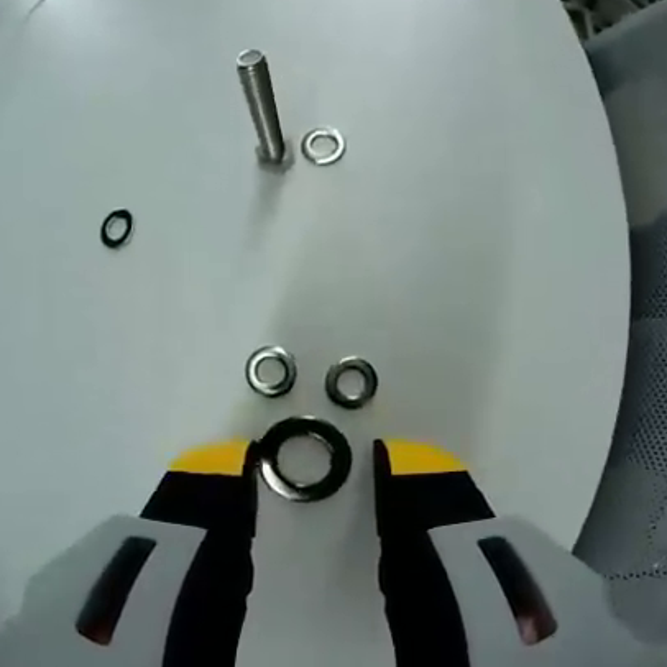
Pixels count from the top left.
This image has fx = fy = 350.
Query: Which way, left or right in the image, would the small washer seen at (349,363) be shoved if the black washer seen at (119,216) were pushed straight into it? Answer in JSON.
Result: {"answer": "right"}
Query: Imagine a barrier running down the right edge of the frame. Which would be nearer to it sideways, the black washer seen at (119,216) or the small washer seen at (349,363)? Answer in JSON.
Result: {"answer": "the small washer"}
